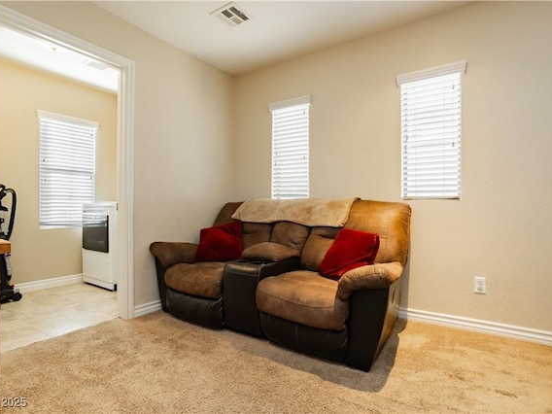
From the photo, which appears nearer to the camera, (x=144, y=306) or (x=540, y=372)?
(x=540, y=372)

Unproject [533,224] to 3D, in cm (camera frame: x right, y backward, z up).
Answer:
(194, -230, -13)

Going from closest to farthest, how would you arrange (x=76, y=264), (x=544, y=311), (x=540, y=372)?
(x=540, y=372) → (x=544, y=311) → (x=76, y=264)

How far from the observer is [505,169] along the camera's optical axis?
2.41 metres

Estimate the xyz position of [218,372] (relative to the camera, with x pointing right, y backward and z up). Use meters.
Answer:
(-0.35, -1.91, -1.02)

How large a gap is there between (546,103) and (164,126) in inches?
130

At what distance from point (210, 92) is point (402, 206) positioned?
8.46 ft

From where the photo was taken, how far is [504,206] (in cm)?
240

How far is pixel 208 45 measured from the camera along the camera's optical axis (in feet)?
10.8

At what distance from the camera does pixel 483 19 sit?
249 centimetres

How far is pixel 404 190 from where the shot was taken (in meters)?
2.85

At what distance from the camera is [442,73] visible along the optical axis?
2638mm

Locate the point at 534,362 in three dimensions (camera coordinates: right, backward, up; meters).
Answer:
(1.69, -1.99, -1.01)

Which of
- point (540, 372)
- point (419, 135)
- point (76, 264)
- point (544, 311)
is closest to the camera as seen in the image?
point (540, 372)

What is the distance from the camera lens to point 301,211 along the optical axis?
9.97 feet

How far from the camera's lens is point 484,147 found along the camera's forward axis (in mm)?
2486

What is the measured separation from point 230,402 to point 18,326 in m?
2.28

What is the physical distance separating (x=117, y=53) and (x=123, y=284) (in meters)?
2.08

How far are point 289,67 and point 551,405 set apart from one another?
355 centimetres

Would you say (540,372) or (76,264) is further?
(76,264)

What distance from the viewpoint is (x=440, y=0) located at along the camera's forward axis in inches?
98.0

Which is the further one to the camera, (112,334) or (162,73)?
(162,73)

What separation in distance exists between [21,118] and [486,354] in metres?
5.25
